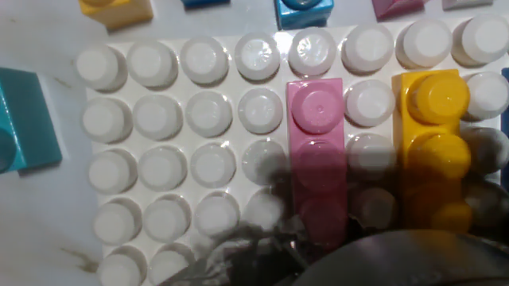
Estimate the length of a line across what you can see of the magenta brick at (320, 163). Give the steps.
Actual size ≈ 3.2 cm
Edges: (291, 165), (345, 163)
Size in pixels = sqrt((345 - 291)^2 + (165 - 163)^2) = 54 px
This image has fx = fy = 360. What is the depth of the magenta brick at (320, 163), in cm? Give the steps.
Distance from the camera = focal length * actual size / size in pixels = 360 * 3.2 / 54 = 21.3 cm
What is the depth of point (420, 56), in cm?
20.8
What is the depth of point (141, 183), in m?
0.229
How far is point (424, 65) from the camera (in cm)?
21.3
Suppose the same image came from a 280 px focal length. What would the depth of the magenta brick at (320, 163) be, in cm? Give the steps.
Distance from the camera = focal length * actual size / size in pixels = 280 * 3.2 / 54 = 16.6 cm
